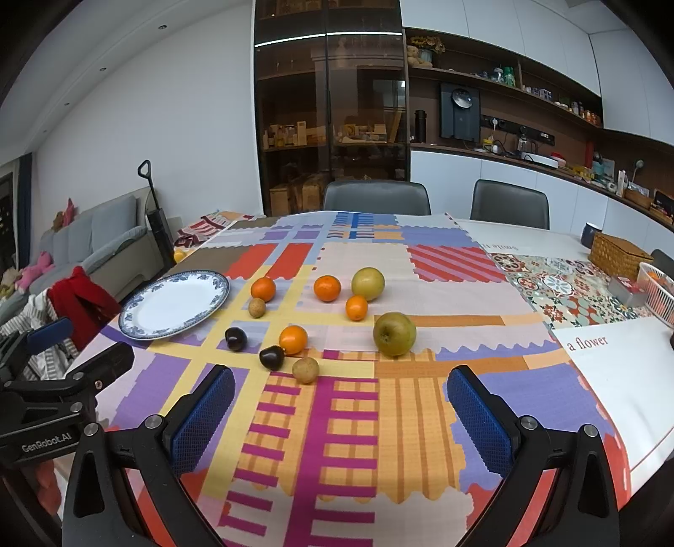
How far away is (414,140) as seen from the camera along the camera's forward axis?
1.314 m

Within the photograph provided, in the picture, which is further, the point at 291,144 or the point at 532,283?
the point at 291,144

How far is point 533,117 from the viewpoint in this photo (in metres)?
1.169

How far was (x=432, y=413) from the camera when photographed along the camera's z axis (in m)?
0.218

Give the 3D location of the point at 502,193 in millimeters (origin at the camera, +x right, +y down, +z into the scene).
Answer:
(661, -397, 861)

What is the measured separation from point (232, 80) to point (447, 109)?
4.846 ft

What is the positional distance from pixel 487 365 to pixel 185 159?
2187 mm

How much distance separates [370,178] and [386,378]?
1.365 m

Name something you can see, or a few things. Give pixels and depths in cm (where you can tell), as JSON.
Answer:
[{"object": "white basket", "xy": [657, 295]}, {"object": "plum", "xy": [272, 357], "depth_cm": 26.7}, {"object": "wicker box", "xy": [619, 255]}, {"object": "plate", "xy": [127, 322], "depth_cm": 32.0}, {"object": "orange", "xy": [293, 339], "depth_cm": 28.5}]

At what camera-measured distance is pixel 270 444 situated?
19.6 centimetres

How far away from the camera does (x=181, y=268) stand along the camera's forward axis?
0.525 m

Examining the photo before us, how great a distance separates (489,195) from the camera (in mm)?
883

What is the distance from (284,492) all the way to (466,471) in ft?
0.497

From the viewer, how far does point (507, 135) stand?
50.44 inches

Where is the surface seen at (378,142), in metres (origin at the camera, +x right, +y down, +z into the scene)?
(0.205, -0.815, 1.253)

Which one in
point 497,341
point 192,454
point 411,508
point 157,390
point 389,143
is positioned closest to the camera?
point 192,454

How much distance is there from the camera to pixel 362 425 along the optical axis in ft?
0.704

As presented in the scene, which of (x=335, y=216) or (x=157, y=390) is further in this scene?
(x=335, y=216)
